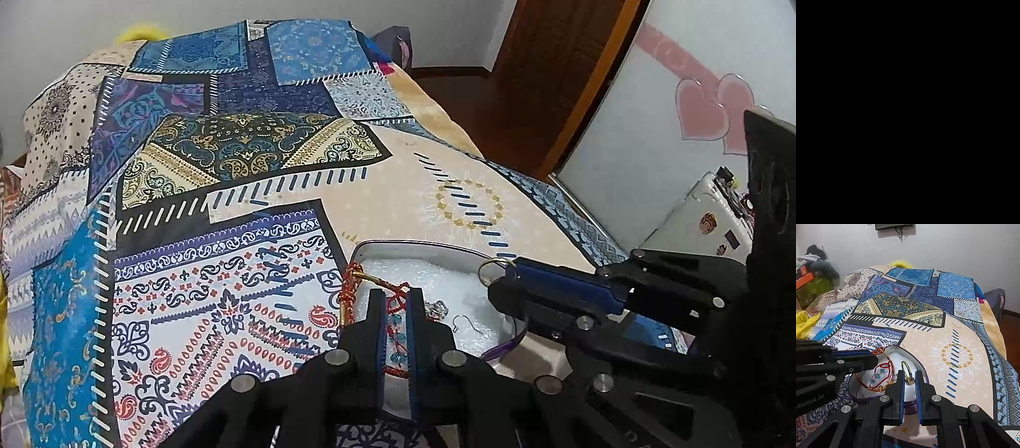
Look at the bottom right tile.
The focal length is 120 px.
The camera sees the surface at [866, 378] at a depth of 155 mm.
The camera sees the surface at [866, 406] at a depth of 67 mm.
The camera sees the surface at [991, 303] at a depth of 1040 mm.
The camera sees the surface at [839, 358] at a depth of 108 mm.
